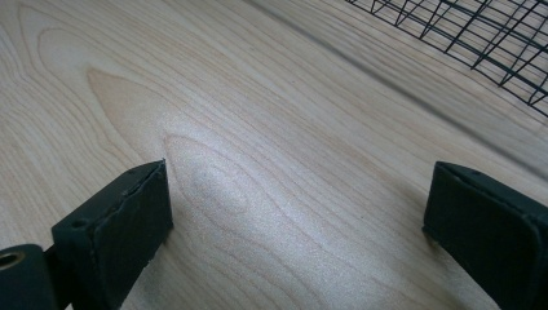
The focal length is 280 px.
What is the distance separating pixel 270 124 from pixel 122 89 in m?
0.07

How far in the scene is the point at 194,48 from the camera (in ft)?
0.45

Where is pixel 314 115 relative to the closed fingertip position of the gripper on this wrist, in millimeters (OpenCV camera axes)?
(8, -23, 6)

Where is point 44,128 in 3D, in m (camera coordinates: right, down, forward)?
(-0.095, -0.011, 0.116)

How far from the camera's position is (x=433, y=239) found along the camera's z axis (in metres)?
0.10

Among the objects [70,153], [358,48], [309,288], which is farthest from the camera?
[358,48]

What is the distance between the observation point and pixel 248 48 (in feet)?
0.45

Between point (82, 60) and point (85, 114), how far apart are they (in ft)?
0.11

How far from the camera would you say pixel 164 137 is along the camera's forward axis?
0.373 ft

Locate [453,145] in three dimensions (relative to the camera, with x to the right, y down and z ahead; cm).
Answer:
(7.2, -0.4, 11.1)

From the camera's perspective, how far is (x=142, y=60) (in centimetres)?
13.4

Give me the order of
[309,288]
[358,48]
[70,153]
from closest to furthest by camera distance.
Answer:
1. [309,288]
2. [70,153]
3. [358,48]

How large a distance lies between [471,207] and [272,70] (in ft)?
0.31

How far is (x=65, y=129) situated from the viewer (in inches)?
4.55

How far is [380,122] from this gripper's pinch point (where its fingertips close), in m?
0.04

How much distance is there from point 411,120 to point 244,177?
0.07 metres

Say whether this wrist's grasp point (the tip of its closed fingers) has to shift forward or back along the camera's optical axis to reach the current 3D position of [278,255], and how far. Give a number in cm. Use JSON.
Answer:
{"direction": "back", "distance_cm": 2.0}

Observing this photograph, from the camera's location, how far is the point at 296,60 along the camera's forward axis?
13.3 cm

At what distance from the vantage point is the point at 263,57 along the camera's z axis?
134 millimetres

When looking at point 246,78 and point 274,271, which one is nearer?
point 274,271

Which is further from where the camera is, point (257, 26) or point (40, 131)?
point (257, 26)

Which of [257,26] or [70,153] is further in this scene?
[257,26]

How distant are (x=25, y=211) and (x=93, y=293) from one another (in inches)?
2.67

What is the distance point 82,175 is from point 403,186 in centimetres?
12.1

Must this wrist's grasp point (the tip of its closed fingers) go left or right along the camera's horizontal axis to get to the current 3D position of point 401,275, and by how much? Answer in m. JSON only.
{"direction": "right", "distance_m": 0.032}

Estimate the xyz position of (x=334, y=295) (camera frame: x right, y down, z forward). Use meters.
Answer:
(0.019, 0.044, 0.087)

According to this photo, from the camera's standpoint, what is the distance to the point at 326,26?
0.14m
